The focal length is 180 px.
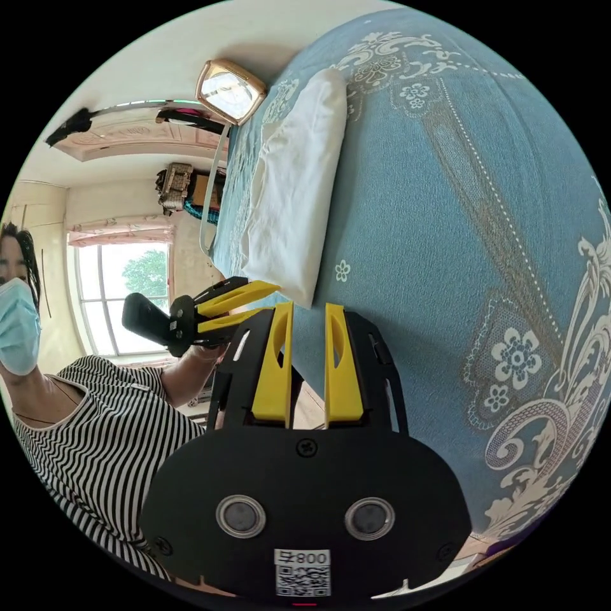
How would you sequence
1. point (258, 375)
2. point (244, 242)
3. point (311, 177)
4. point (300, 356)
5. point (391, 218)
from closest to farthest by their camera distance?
point (258, 375)
point (391, 218)
point (311, 177)
point (300, 356)
point (244, 242)

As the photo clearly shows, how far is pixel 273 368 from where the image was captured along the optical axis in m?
0.07

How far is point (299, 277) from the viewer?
0.23m

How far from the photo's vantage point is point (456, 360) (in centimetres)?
10.0

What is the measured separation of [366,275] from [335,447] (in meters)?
0.15

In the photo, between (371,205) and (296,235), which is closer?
(371,205)

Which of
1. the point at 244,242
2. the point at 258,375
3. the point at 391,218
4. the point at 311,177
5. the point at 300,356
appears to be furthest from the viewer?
the point at 244,242

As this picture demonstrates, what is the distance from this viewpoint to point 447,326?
0.351 feet

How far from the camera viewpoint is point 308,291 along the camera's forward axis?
0.22 metres

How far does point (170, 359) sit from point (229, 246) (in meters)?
3.60

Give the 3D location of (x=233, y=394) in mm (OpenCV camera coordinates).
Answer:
(-30, 34, 64)

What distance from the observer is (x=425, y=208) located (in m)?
0.11

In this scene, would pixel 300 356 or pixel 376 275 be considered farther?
pixel 300 356

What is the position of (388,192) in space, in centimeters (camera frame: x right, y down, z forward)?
(7.7, -11.1, 13.7)

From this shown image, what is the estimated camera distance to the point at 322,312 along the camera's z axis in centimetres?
22.0

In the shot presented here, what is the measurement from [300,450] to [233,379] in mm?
40

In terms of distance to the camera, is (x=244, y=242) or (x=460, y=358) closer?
(x=460, y=358)

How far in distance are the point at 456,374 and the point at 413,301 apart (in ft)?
0.22

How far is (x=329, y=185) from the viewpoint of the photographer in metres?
0.19

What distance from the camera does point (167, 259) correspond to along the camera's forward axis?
97.86 inches

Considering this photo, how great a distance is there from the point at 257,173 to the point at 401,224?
39.4cm

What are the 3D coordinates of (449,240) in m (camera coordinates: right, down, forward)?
(0.106, -0.051, 0.102)

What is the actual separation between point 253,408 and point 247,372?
1.7 cm
